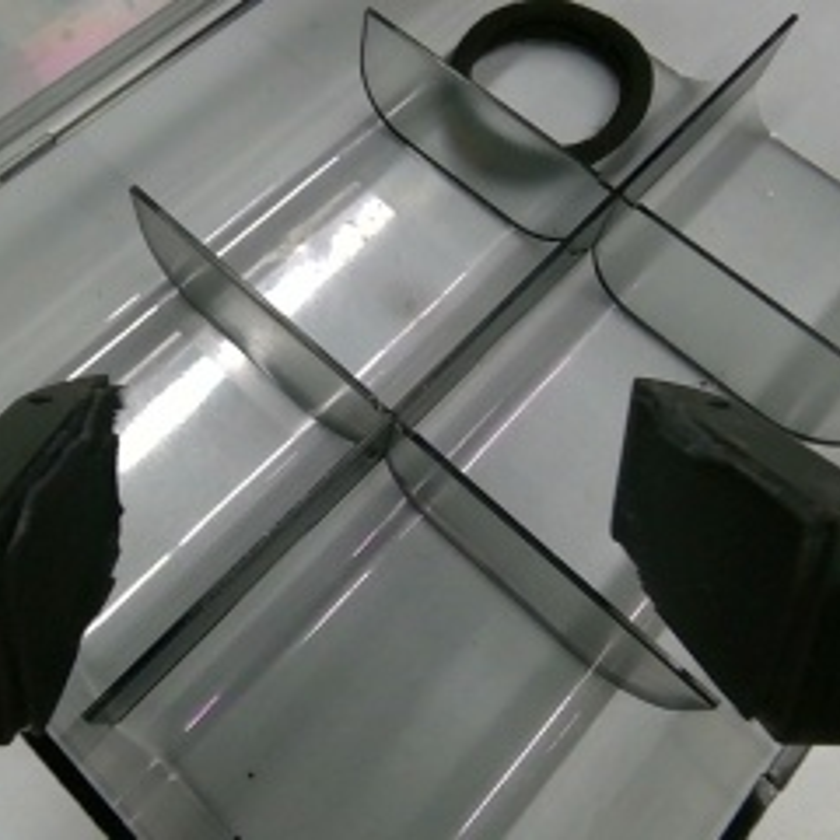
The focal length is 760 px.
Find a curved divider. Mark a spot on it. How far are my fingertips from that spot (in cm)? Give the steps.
Where the fingertips would meet: at (387, 463), depth ≈ 11.2 cm
Curved divider: at (470, 141), depth ≈ 14.8 cm
Ahead = object depth - fingertip depth = 14.8 - 11.2 = 3.6 cm
Right of the fingertips ≈ 2.0 cm
Down from the fingertips ≈ -6.1 cm
Straight-line distance = √(ahead² + right² + down²) = √(3.6² + 2.0² + (-6.1)²) = 7.4 cm
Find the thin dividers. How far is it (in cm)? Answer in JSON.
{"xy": [348, 397], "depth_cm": 12.0}
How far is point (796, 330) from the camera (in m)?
0.121
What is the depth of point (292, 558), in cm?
13.1
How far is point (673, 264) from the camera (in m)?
0.131
